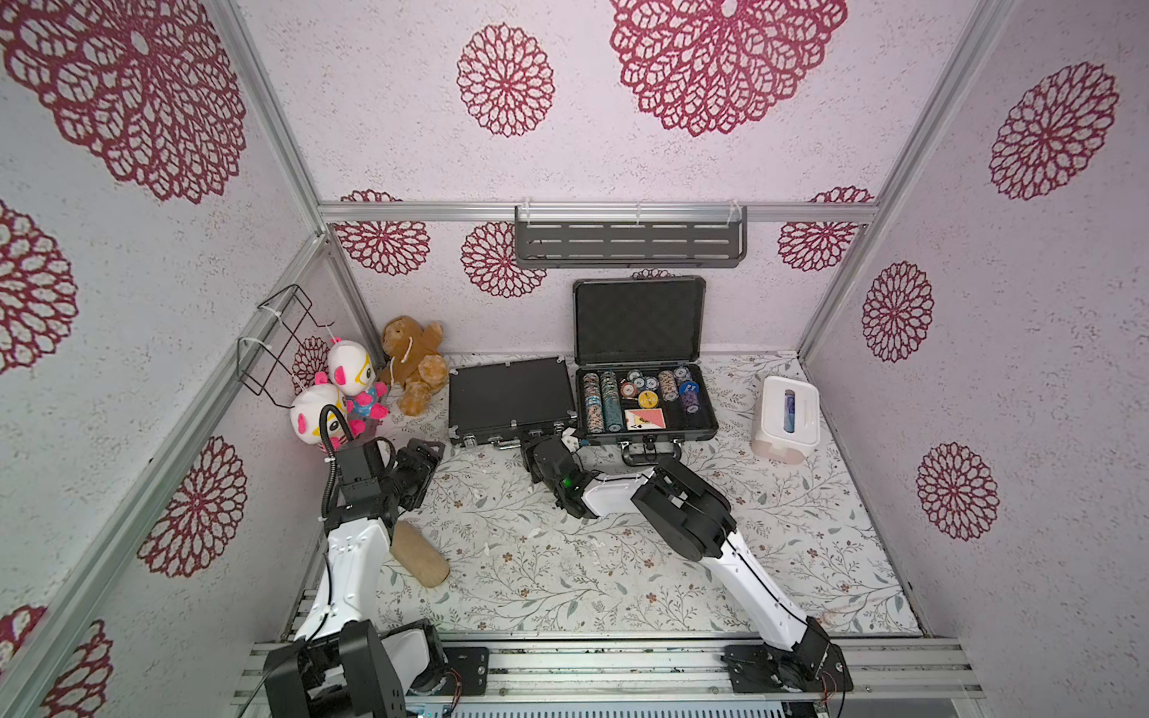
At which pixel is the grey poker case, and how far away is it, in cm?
(643, 387), 113.7 cm
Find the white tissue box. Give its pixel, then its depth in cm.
(790, 429), 98.8 cm
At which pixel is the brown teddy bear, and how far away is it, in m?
(417, 367), 1.012 m
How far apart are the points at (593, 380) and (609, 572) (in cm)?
46.3
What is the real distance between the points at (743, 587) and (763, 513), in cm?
35.1
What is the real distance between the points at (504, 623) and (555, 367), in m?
0.596
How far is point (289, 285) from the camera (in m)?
0.843
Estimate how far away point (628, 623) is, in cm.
81.1
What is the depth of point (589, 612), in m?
0.819
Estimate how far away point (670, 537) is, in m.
0.612
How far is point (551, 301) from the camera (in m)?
1.149
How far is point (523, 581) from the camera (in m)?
0.857
